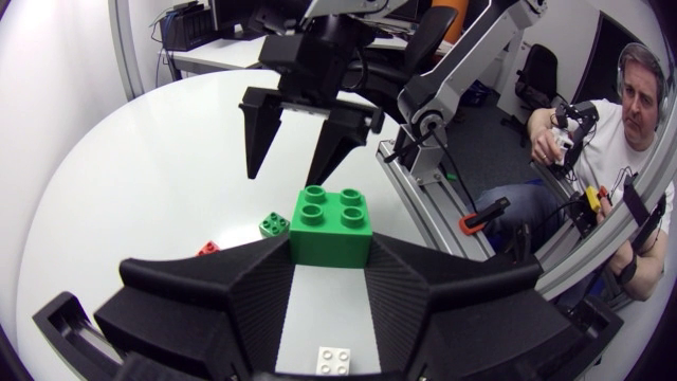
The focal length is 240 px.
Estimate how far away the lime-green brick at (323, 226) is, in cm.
9.9
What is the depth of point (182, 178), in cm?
37.8
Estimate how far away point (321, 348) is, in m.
0.191
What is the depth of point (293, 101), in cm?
23.2
